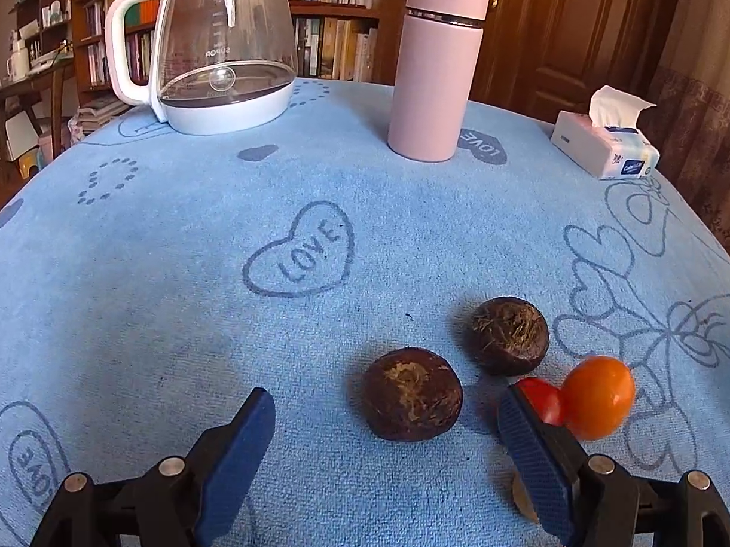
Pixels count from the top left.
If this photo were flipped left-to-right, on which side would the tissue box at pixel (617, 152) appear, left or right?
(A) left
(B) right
(A) left
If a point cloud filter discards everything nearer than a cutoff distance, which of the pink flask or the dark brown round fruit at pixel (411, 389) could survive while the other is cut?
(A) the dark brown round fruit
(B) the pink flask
(B) the pink flask
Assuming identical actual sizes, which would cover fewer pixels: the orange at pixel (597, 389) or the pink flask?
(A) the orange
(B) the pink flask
(B) the pink flask
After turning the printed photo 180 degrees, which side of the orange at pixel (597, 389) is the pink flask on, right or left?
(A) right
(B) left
(A) right
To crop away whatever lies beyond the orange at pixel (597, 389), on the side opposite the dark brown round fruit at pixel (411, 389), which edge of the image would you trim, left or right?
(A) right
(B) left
(A) right
